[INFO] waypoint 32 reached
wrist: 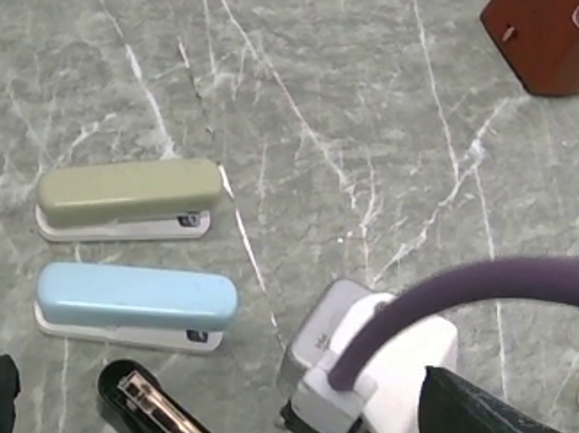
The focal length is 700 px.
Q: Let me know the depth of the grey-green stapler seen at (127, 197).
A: ~38.7 centimeters.
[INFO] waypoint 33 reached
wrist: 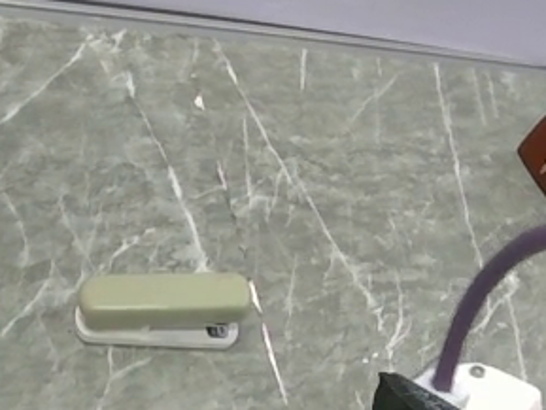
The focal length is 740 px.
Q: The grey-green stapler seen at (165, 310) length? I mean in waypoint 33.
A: ~10.5 centimeters.
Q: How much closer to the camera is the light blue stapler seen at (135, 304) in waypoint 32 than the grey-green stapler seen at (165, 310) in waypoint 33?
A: 8.2 centimeters.
